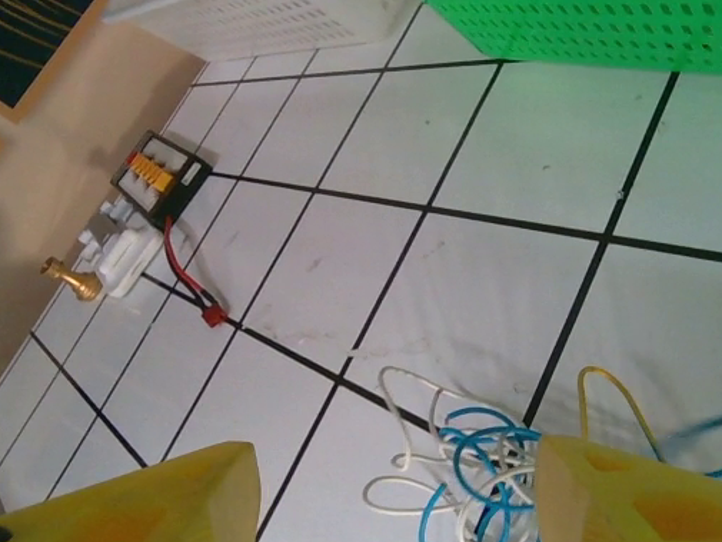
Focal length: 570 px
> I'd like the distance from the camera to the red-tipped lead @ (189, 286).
0.39 m
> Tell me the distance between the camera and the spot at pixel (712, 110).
0.22 m
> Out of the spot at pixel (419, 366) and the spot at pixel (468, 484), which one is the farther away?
the spot at pixel (419, 366)
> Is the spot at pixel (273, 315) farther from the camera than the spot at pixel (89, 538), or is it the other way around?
the spot at pixel (273, 315)
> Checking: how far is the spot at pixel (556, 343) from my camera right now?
0.22 m
